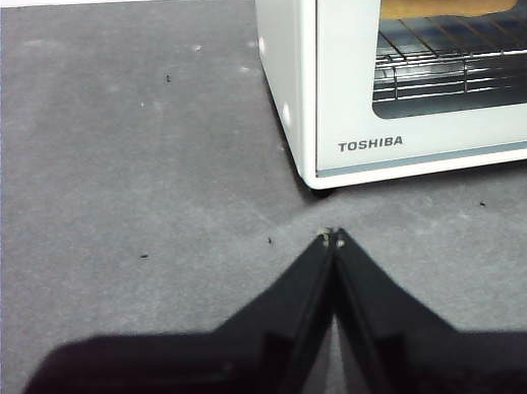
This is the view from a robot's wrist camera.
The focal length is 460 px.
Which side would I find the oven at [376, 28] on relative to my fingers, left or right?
right

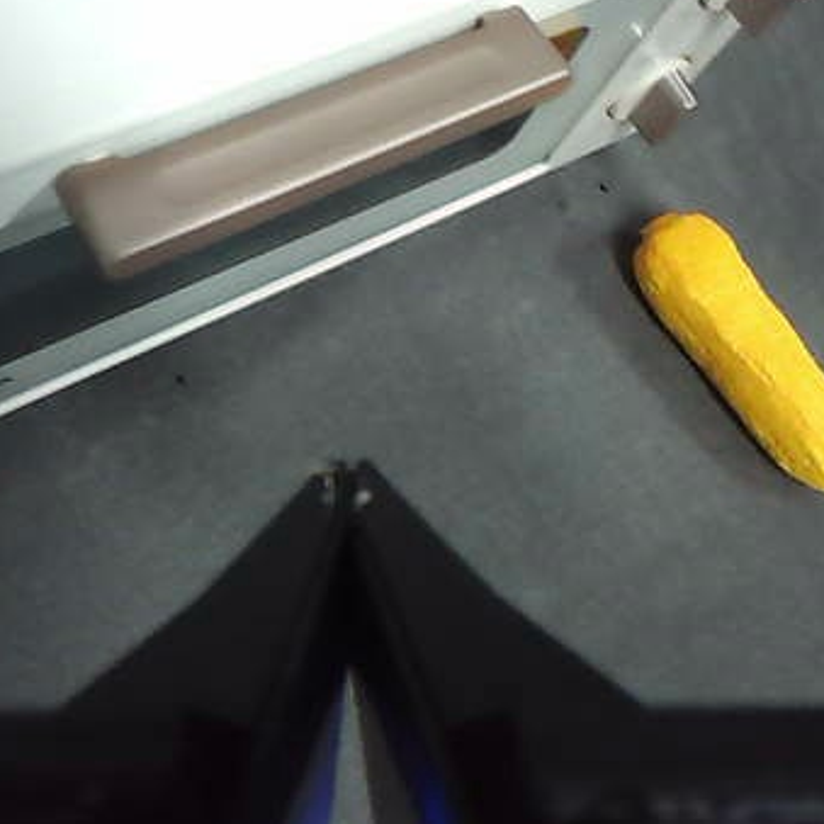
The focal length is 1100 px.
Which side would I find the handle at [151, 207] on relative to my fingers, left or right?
left

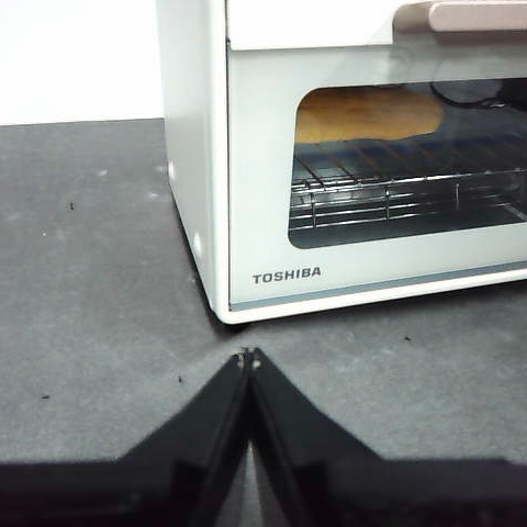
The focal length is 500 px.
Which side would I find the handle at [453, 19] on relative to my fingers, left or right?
right

